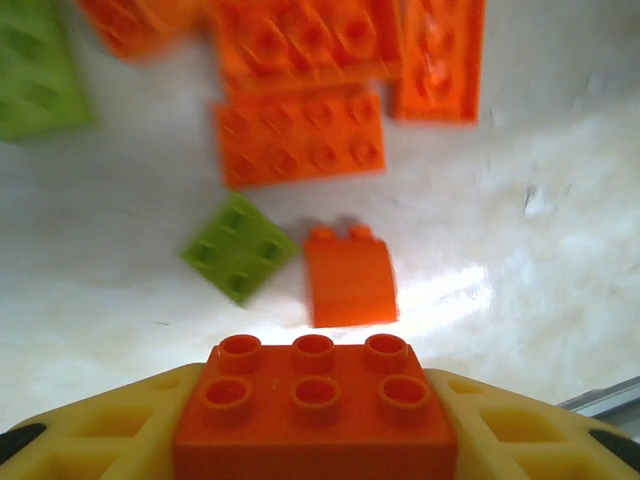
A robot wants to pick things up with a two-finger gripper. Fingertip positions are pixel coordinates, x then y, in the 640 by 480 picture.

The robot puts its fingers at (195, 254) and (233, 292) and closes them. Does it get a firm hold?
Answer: No

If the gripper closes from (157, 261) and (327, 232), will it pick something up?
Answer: No

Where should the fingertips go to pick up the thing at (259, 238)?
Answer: [[213, 340], [271, 145]]

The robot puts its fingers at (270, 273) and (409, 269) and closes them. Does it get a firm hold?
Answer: Yes

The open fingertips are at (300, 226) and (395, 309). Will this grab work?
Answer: No

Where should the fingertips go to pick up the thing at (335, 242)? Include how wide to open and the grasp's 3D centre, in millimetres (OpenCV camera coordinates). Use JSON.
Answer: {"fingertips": [[275, 270], [404, 266]], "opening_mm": 53, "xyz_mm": [11, 10, 160]}

